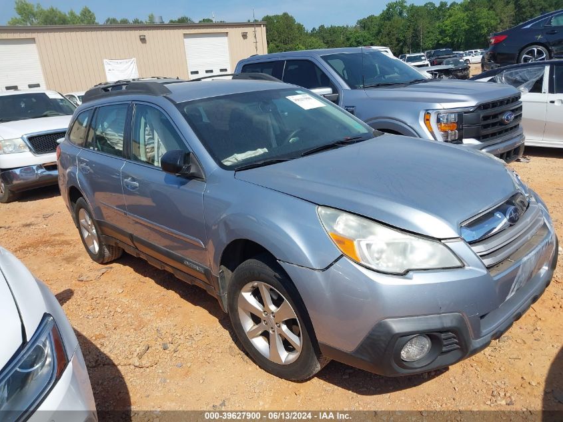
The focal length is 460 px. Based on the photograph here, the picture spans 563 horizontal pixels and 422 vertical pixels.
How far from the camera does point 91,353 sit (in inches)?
132

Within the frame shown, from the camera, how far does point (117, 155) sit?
3.93 metres

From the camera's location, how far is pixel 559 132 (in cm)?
723

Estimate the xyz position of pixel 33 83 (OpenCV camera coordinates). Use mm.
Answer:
(-13049, -6690, 24006)

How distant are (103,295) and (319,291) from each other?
109 inches

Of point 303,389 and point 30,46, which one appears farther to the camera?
point 30,46

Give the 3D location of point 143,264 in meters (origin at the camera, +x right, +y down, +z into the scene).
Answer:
(-1.48, 0.57, 4.91)

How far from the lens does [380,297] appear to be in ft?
6.95

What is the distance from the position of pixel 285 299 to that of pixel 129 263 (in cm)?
300

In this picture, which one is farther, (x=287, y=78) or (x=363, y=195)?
(x=287, y=78)

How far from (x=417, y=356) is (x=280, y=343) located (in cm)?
82

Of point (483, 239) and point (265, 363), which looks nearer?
point (483, 239)

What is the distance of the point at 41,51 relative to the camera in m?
24.0

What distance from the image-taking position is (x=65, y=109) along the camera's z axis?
9286mm

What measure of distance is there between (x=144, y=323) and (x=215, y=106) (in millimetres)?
1818

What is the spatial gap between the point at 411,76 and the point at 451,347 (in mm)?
5234

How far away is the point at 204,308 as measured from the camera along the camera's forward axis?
3804 millimetres

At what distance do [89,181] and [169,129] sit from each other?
55.7 inches

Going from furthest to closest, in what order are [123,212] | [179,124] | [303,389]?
[123,212]
[179,124]
[303,389]

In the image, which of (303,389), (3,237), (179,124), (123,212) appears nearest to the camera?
(303,389)

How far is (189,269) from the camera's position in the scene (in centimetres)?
332

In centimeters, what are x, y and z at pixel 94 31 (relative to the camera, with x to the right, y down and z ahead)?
(-1036, -997, 2530)

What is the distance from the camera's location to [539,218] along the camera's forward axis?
2757mm
